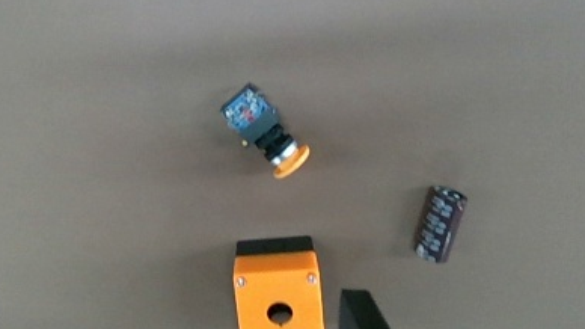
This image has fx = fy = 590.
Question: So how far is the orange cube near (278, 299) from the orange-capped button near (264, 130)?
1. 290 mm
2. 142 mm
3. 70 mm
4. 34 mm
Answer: 2.

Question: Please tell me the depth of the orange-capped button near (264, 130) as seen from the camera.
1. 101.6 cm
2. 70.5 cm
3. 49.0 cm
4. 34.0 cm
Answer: 3.

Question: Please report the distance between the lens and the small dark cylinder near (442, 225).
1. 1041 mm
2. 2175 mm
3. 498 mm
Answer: 3.

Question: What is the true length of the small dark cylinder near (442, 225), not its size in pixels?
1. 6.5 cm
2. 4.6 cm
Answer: 1.

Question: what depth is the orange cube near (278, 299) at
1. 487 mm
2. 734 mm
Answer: 1.

